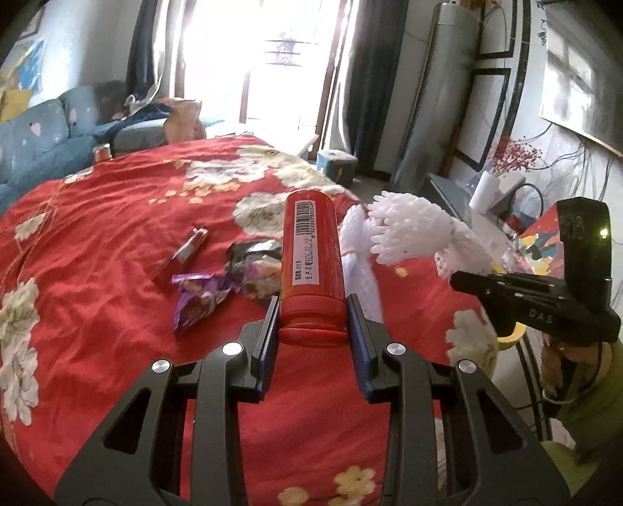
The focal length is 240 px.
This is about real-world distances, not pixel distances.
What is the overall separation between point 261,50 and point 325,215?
2.526 metres

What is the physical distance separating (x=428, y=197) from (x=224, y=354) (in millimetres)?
1345

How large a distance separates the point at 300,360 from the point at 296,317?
0.321 feet

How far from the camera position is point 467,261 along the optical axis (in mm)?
171

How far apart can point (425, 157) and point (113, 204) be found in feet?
6.246

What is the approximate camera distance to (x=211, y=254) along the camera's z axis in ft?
0.827

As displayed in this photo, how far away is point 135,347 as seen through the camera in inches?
5.70

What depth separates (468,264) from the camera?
0.564 feet

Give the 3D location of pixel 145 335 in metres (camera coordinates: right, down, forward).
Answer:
(-0.140, 0.073, 0.157)

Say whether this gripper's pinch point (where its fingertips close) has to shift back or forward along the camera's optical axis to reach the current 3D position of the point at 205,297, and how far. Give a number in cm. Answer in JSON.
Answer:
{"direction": "forward", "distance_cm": 4.6}

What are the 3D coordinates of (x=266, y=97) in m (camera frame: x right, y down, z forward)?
(-0.442, -1.491, 2.019)

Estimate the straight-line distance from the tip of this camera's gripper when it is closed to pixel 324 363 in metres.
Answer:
0.073

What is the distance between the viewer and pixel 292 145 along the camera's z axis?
3.971ft

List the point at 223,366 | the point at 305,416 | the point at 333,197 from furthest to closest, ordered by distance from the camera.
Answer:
the point at 333,197
the point at 305,416
the point at 223,366

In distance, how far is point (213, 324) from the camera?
0.187 m

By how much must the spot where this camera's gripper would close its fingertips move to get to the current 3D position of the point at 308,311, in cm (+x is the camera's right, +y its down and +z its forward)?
(-0.1, -0.9, -3.5)

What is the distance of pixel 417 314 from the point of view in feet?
0.745

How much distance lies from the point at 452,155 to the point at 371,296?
6.288ft

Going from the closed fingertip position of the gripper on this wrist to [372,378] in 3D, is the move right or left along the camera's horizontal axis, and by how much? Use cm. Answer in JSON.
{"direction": "right", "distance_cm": 1.9}

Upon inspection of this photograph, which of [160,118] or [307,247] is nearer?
[307,247]

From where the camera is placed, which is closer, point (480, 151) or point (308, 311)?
point (308, 311)

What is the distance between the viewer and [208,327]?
182mm

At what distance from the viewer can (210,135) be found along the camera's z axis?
1145 millimetres

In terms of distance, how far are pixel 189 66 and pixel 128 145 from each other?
4.252ft

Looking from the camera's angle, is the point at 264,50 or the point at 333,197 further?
the point at 264,50

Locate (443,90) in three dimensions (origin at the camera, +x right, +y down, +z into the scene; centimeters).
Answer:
(94.3, -112.2, 124.6)

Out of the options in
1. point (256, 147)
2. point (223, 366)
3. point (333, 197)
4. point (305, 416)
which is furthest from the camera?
point (256, 147)
